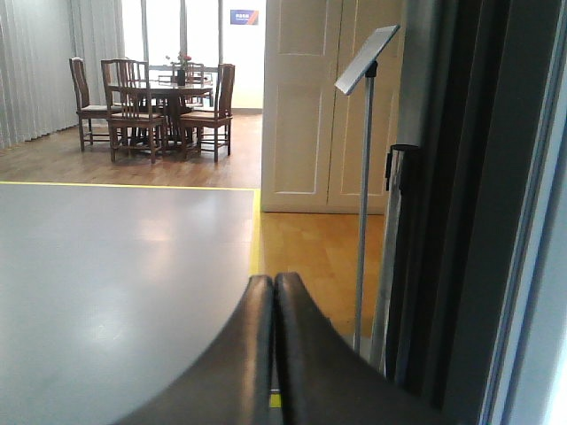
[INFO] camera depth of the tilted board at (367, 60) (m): 1.16
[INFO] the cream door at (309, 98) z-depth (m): 2.69
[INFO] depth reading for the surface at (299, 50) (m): 2.60
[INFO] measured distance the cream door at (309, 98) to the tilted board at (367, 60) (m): 1.55
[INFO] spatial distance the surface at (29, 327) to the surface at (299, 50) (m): 1.96
